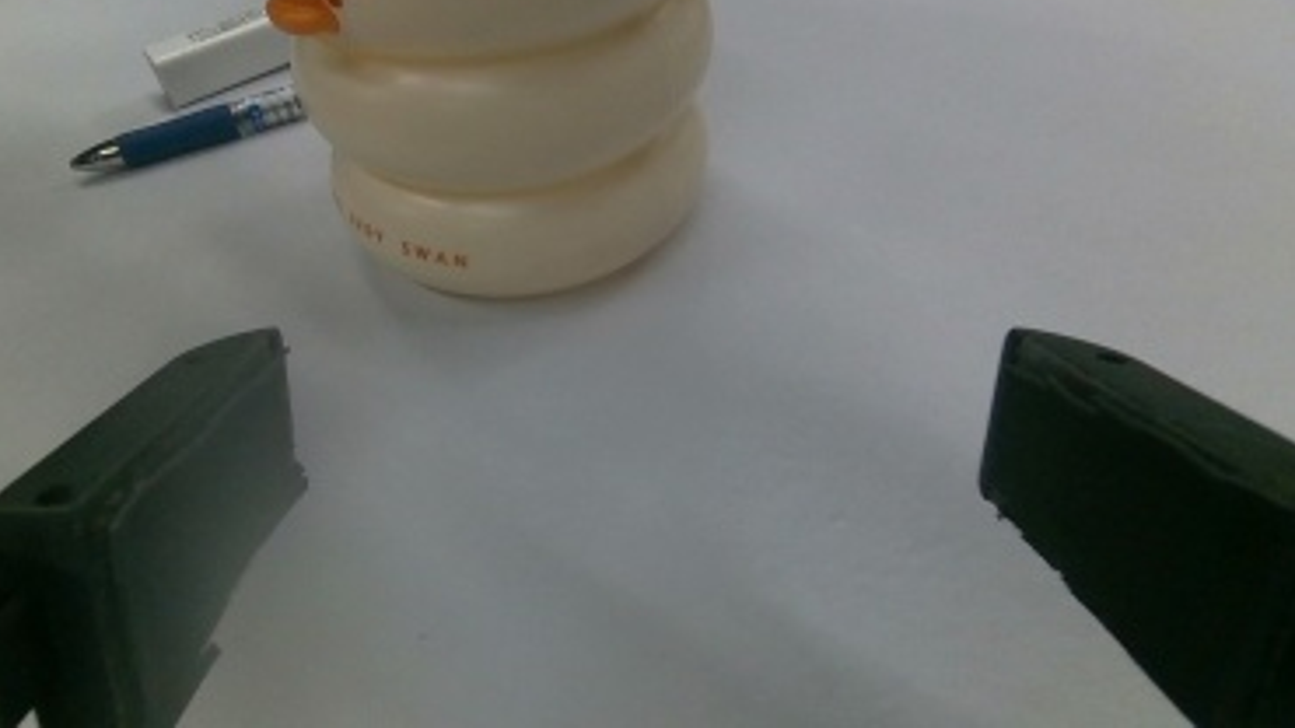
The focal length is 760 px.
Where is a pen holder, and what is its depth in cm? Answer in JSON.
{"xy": [502, 82], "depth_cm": 14.9}
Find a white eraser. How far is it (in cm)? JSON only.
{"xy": [218, 47], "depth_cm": 28.1}
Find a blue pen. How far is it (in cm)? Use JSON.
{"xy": [183, 134], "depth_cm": 25.6}
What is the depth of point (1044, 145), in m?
0.223
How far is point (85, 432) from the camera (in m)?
0.070
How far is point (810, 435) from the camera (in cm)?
15.7
